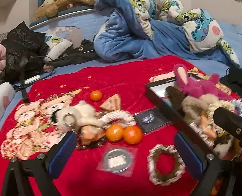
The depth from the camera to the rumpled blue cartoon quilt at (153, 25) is 0.723 m.
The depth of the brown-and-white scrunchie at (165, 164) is 0.168 m.
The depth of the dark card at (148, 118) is 0.266 m.
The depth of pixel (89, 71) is 0.553 m.
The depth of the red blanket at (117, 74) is 0.515 m.
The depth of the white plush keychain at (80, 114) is 0.222 m.
